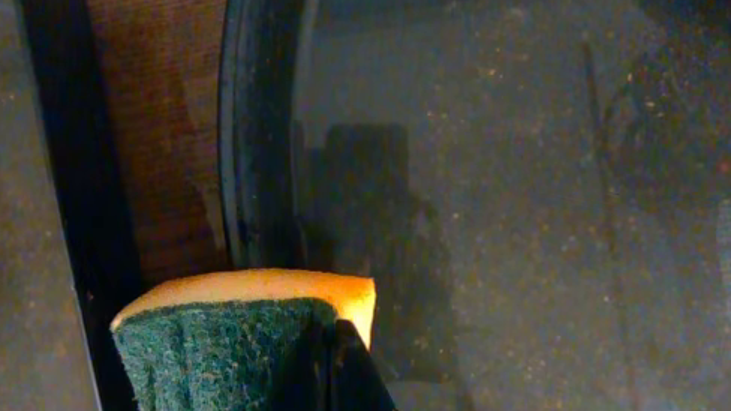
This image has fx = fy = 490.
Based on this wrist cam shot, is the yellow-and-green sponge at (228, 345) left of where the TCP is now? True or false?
true
